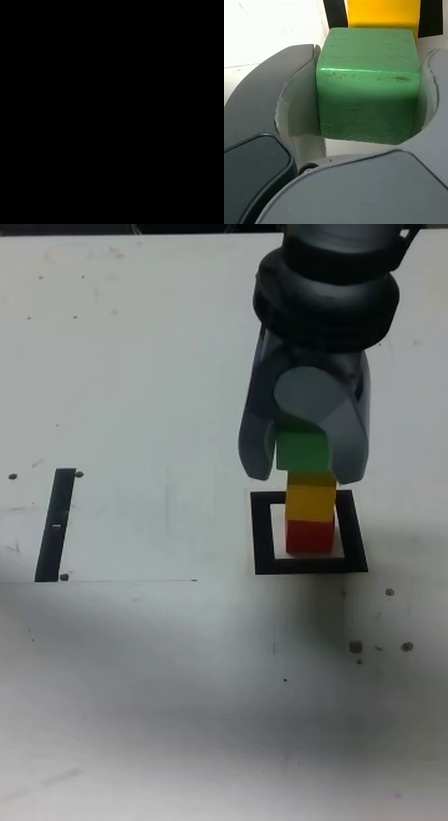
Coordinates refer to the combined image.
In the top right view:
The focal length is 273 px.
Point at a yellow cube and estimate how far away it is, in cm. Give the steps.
Position in the image: (383, 10)
Opposite edges: (347, 5), (419, 11)
Apparent size = √((419 - 347)² + (11 - 5)²) = 72 px
Actual size ≈ 4.0 cm
Depth = focal length × actual size / apparent size = 273 × 4.0 / 72 = 15.2 cm
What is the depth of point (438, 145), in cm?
6.2
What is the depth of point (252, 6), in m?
0.251
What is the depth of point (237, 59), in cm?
28.3
